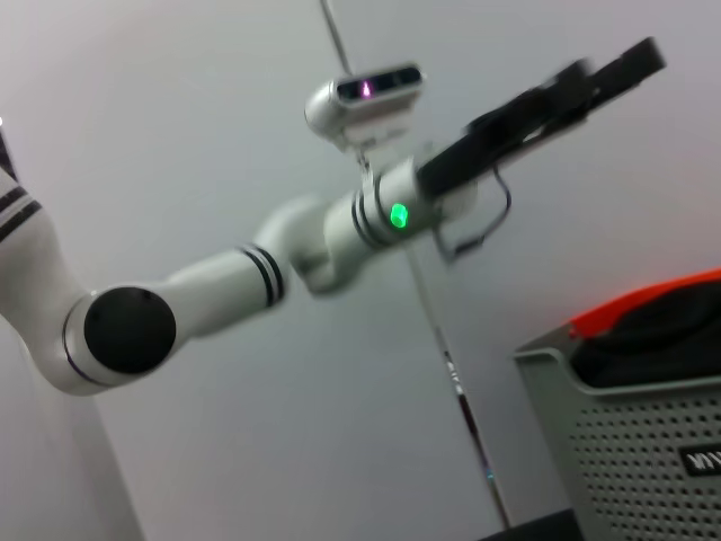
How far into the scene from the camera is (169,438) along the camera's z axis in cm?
72.8

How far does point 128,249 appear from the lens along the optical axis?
2.396ft

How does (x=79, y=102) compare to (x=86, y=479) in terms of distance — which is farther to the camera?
(x=86, y=479)

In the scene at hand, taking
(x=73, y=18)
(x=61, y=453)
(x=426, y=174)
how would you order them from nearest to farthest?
(x=426, y=174) → (x=73, y=18) → (x=61, y=453)

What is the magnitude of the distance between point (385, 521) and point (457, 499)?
8.0cm

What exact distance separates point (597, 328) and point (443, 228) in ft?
0.628

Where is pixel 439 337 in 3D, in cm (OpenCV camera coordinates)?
(7.7, 7.0, 73.4)

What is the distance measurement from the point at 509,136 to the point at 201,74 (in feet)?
1.325

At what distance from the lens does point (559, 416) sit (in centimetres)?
59.9

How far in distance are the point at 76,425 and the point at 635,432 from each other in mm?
902

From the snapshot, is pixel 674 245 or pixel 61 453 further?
pixel 61 453

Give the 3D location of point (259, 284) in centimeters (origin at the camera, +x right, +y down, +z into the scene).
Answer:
(-8.0, 0.9, 50.3)

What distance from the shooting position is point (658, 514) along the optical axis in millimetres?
529

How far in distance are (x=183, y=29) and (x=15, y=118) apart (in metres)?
0.201

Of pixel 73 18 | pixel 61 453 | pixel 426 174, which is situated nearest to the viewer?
pixel 426 174

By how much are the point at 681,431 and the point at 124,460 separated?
54.5cm

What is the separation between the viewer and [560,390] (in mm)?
590

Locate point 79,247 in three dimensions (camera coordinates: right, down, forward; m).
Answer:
(-0.306, -0.026, 0.729)

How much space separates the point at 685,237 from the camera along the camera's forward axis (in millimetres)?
736

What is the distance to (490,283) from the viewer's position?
73.5cm

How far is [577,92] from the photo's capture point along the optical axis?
0.443 metres

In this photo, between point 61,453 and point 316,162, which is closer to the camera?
point 316,162

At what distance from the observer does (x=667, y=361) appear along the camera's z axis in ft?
1.682
